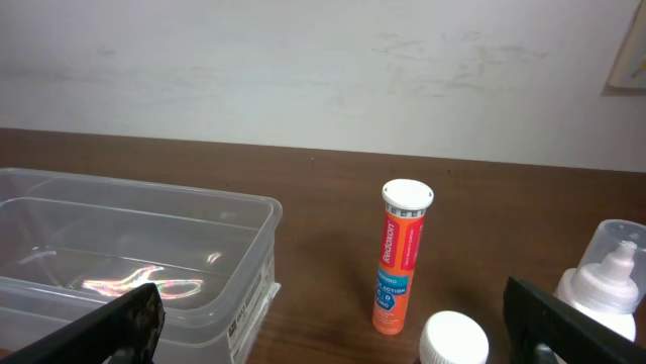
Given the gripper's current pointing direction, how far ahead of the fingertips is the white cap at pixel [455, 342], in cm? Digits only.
3.4

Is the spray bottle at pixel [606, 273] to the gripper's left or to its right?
right

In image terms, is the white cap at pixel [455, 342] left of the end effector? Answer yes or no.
No

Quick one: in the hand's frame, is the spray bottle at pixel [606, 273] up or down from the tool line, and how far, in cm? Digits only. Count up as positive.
-5.1

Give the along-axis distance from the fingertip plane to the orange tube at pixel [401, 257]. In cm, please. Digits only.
12.1

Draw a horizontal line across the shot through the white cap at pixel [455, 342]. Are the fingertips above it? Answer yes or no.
Yes

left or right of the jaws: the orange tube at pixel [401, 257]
right

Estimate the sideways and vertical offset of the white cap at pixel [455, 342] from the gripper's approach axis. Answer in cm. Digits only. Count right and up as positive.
6.2, -5.8

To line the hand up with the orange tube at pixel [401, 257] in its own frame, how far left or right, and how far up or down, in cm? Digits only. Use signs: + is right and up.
5.8, -7.7

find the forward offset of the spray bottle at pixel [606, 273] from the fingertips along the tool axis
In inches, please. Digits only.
2.9

